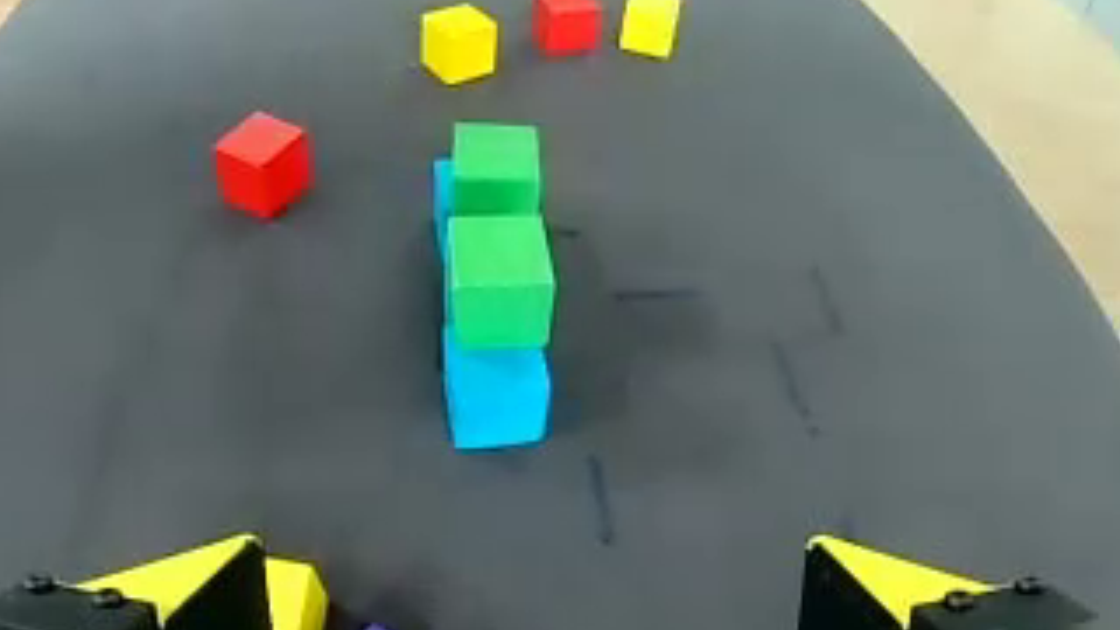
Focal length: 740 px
> Quick one: is the yellow cube at x=456, y=33 farther from the lens than the green cube at x=495, y=253, or closer?
Farther
> From the viewpoint of the camera, is the yellow cube at x=456, y=33 to the right or left of the red cube at x=264, y=159?
Right
> On screen, must the red cube at x=264, y=159 move down or up to reach the yellow cube at x=456, y=33?
Up
> Quick check: is the green cube at x=495, y=253 less than 6 centimetres wide?
Yes
> To place the green cube at x=495, y=253 at the red cube at x=264, y=159, which direction across the image would it travel, left or right?
Left
> Which way, up or down in the image, would the green cube at x=495, y=253 have to slide to end up at the yellow cube at x=456, y=33?
Up
